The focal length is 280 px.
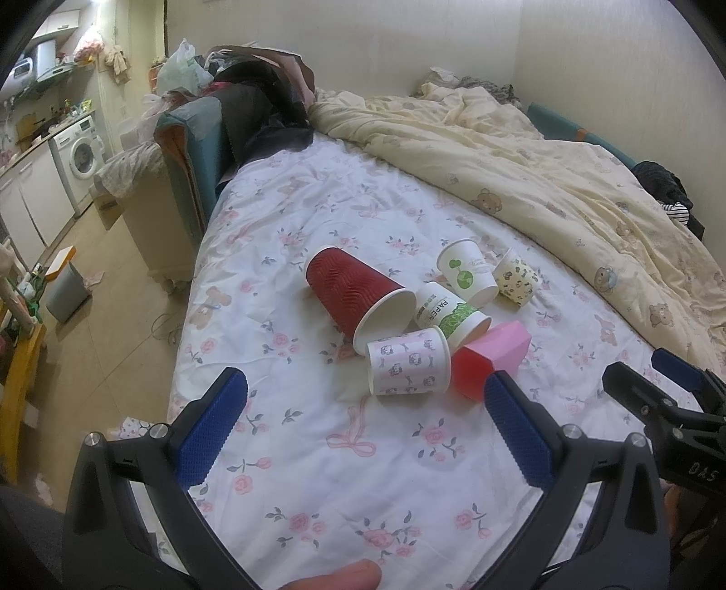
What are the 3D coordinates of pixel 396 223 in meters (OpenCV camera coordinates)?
(0.057, -0.122, 0.490)

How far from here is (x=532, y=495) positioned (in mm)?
188

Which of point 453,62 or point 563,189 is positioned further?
point 453,62

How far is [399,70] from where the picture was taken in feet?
3.79

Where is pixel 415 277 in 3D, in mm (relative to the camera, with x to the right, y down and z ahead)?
(74, -21, 405)

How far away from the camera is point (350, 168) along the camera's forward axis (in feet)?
2.04

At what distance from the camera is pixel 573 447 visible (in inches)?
2.10

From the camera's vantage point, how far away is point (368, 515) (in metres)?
0.19

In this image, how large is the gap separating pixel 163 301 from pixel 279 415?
96.8 cm

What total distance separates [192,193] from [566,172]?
0.97 metres

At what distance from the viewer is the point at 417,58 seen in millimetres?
1117

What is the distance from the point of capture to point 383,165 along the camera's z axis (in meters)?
0.66

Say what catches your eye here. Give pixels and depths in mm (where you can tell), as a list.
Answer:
- flowered bed sheet (318, 454): 224 mm
- grey bin (66, 286)
- cream animal-print cup (515, 279): 356 mm
- pink-patterned white cup (409, 361): 241 mm
- green-banded paper cup (447, 311): 289 mm
- pink faceted cup (492, 359): 243 mm

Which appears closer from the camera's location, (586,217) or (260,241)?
(260,241)

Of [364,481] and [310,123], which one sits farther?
[310,123]

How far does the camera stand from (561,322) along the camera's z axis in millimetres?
352

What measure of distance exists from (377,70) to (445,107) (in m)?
0.47

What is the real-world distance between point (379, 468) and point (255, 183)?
53.6 cm
